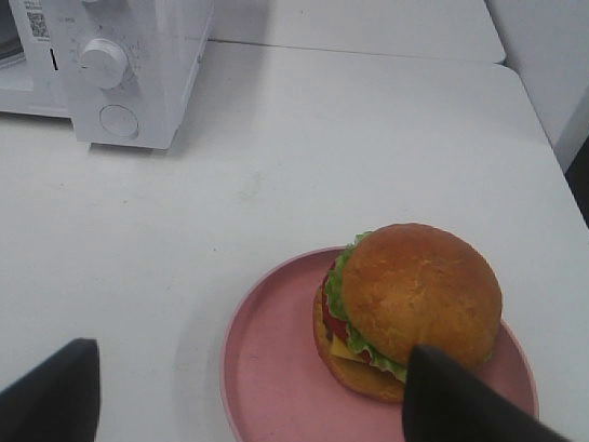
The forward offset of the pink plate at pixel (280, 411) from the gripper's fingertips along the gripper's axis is 182 mm.
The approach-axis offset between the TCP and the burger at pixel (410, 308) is 161 mm.
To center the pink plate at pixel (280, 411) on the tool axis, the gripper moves 18 mm right and 154 mm down.
